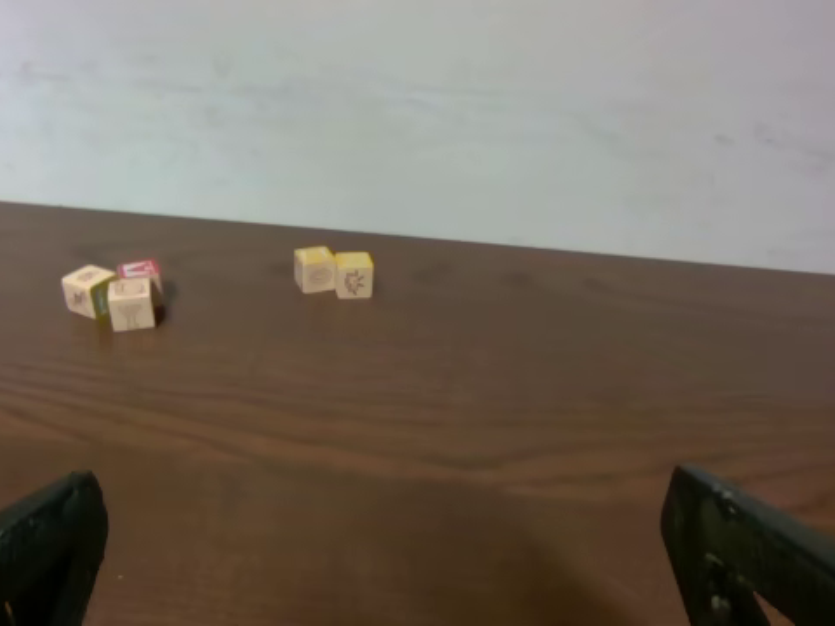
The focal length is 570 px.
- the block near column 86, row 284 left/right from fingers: left by 8.6 inches
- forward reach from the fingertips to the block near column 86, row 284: 12.7 inches
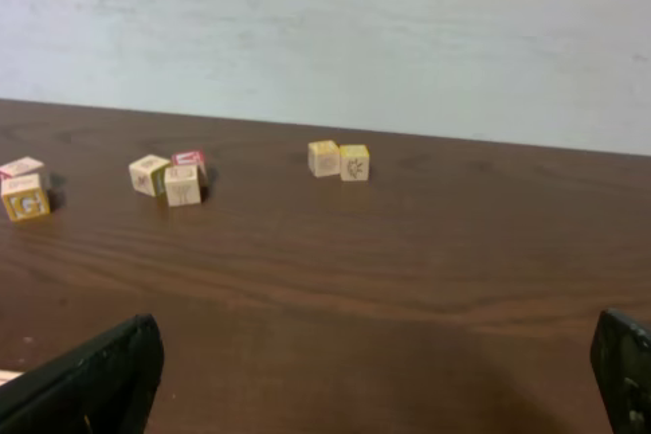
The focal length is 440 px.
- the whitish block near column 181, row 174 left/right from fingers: left by 7.2 inches
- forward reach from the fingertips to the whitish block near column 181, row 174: 12.4 inches
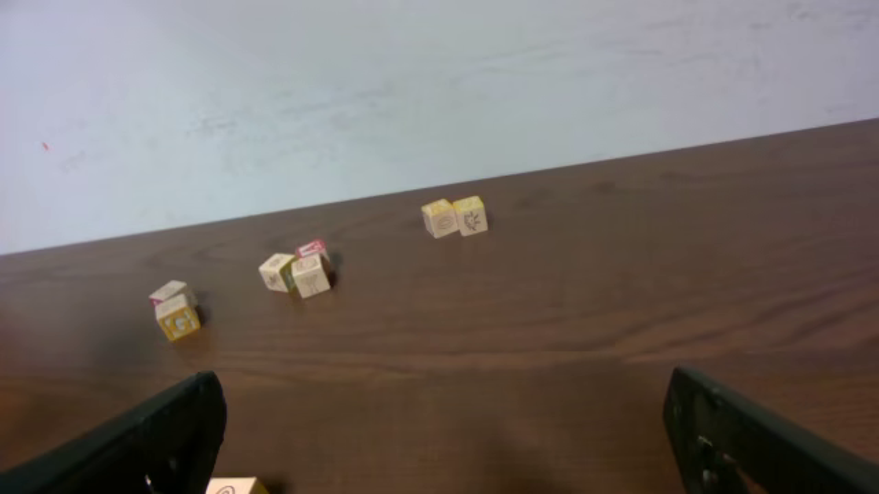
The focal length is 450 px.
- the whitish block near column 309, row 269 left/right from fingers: left by 4.9 inches
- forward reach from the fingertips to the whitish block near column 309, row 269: 12.3 inches
